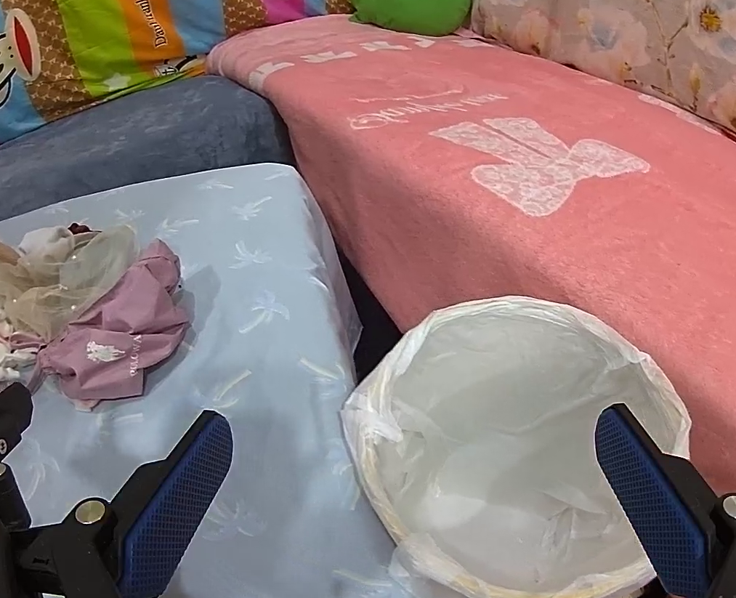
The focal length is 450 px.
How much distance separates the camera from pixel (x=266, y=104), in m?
I'd estimate 0.822 m.
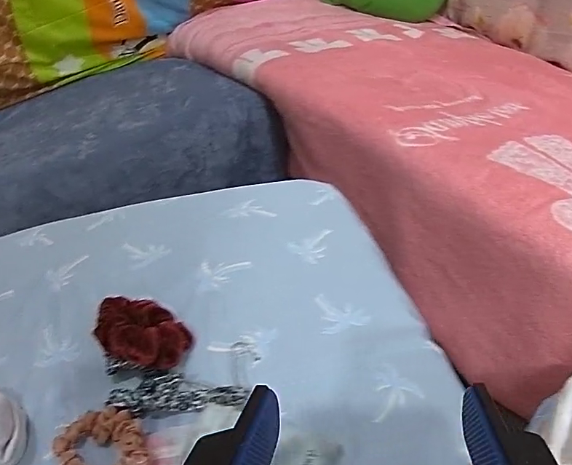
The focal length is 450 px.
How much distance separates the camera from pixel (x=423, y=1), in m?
I'd estimate 1.064 m.
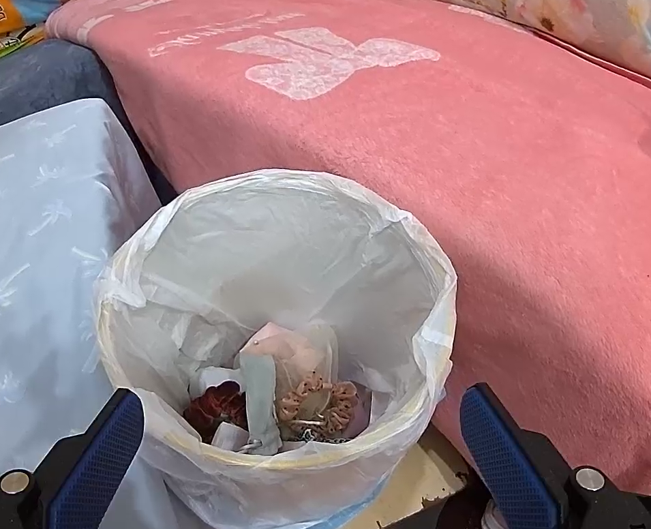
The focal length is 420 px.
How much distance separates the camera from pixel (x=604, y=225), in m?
I'd estimate 0.308 m.
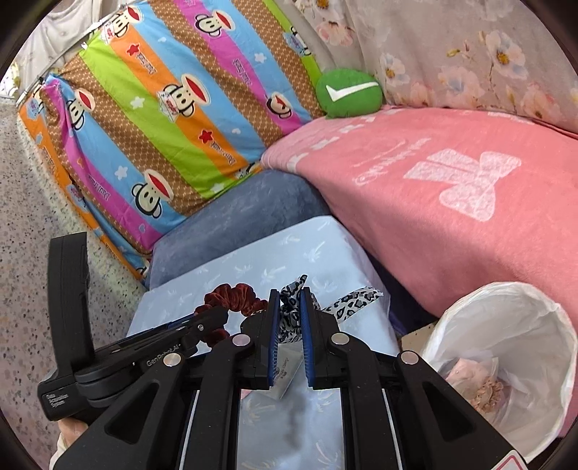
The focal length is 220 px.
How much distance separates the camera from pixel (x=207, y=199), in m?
I'd estimate 1.018 m.
